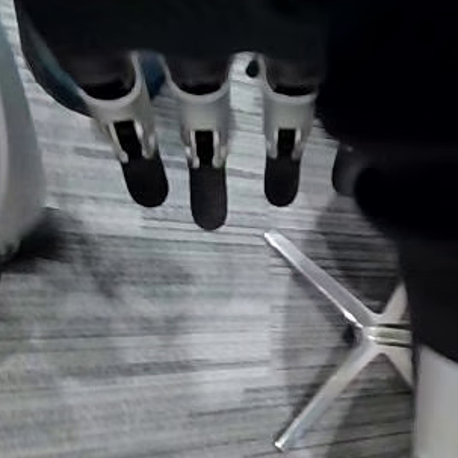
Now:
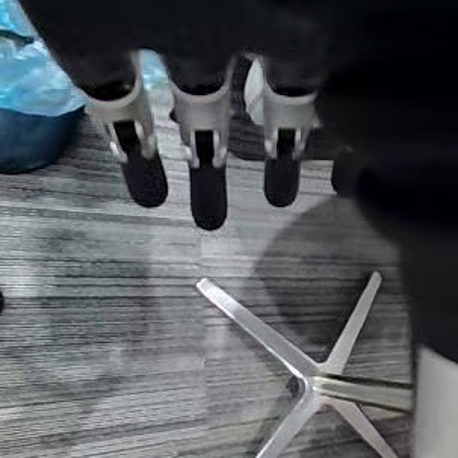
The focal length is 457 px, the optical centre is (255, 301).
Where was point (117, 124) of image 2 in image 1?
on the gripper
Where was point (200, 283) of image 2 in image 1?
[268, 233]
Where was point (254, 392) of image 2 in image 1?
[313, 339]
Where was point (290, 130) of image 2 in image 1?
on the gripper
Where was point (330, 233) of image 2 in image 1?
hidden
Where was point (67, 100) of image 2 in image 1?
hidden
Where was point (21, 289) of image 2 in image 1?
[112, 229]
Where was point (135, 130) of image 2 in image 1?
on the gripper
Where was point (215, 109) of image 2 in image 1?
on the gripper
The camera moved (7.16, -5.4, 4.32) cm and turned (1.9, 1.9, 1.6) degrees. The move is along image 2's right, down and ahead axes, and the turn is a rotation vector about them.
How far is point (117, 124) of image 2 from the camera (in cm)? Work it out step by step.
In image 1: it moves with the camera, so can't triangulate
Depth by eye ≈ 13.4 cm
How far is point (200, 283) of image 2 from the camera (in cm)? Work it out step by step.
In image 1: (268, 233)
Lens distortion: small
Without the rotation = (268, 233) rotated by (-1.9, -1.9, -1.6) degrees = (251, 248)
Parallax in x = 251 - 200 = 51 px
Pixels from centre = 251 - 255 = -4 px
Depth = (focal length × move right - pixels from centre × move ahead) / parallax = (457 × 7.16 - (-4) × 4.32) / 51 = (3272.12 - (-17.28)) / 51 = 3289.4 / 51 = 64.5 cm
